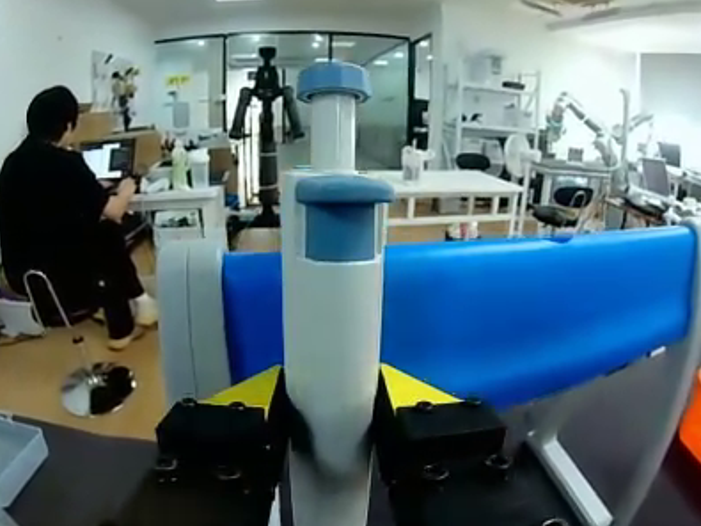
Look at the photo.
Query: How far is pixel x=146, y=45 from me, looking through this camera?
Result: 4.20 m
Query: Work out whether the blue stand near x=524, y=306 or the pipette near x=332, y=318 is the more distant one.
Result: the blue stand
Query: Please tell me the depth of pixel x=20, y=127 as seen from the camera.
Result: 1.89 m
